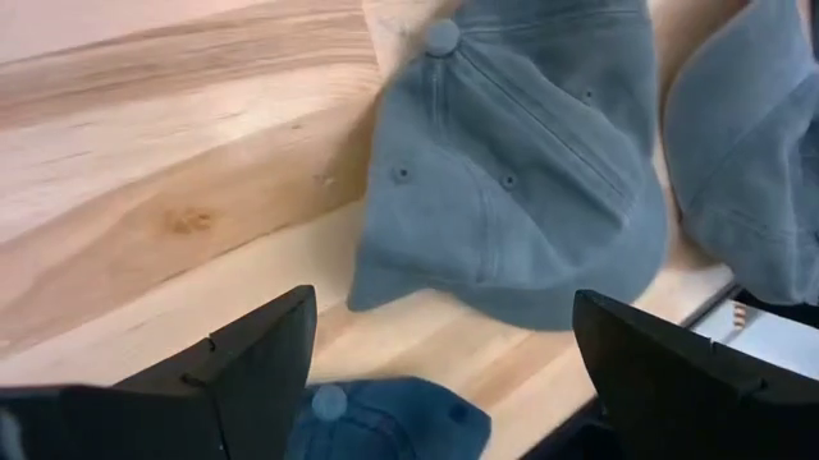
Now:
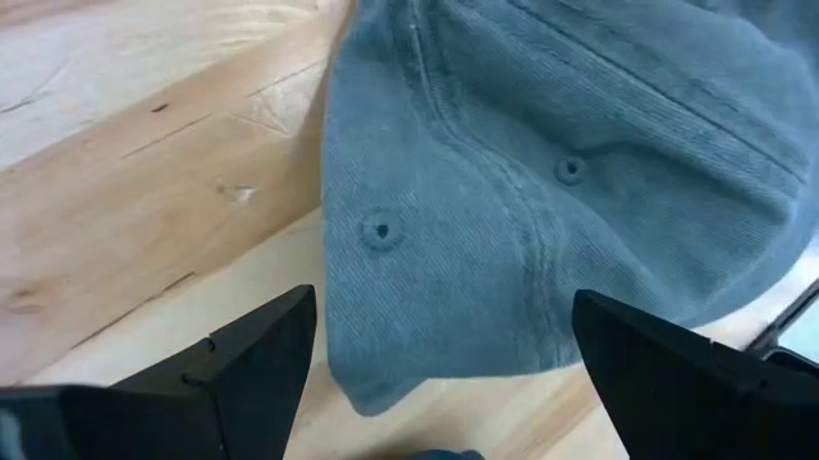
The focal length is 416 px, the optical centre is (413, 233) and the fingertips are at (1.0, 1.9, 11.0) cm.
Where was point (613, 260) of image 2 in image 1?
[533, 237]
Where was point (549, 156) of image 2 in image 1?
[498, 170]
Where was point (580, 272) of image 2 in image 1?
[514, 236]
